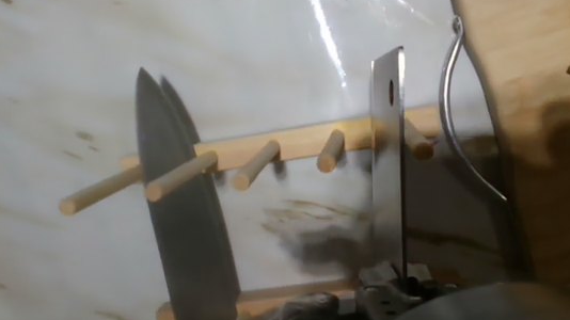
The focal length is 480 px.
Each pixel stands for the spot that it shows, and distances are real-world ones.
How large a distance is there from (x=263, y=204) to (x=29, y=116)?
0.18 meters

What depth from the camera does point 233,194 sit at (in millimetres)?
340

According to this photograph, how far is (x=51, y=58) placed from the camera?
1.128ft

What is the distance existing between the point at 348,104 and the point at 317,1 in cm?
6.9

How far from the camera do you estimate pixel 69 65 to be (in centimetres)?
34.3

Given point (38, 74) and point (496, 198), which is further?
point (38, 74)

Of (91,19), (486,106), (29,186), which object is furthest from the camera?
(29,186)

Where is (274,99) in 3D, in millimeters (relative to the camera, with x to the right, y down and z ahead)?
(-7, -41, 327)

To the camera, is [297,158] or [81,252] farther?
[81,252]

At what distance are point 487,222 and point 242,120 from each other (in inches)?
7.03

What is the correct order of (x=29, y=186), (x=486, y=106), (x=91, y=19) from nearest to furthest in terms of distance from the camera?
(x=486, y=106)
(x=91, y=19)
(x=29, y=186)

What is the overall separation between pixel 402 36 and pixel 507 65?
0.217ft

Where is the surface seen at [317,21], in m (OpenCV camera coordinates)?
(0.021, -0.090, 0.316)

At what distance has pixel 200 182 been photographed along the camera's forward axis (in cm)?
31.8

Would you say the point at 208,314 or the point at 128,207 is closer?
the point at 208,314

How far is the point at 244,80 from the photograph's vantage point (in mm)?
328

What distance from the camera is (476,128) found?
30.9 cm

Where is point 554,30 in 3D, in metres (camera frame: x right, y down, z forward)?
(0.158, -0.076, 0.279)

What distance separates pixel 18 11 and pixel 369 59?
0.24m

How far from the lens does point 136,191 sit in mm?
350

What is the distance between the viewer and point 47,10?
33.9cm

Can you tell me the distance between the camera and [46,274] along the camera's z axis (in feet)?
1.21

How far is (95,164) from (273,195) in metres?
0.13
